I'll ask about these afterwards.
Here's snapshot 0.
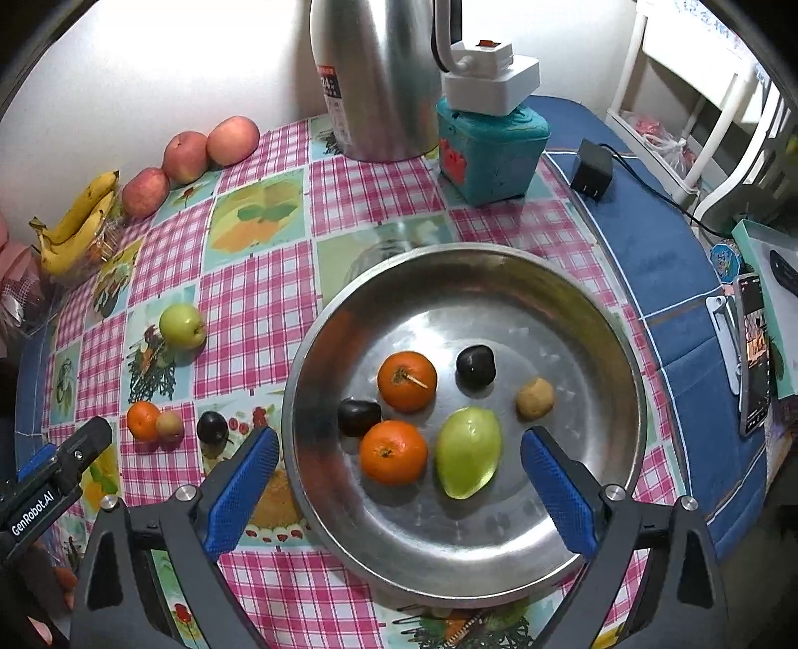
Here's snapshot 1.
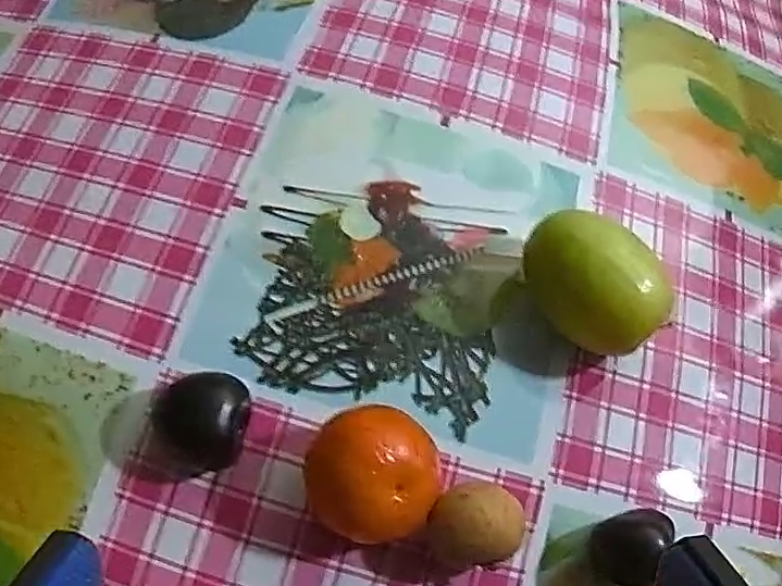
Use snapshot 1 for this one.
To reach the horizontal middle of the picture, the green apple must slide left.
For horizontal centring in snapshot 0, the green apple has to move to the right.
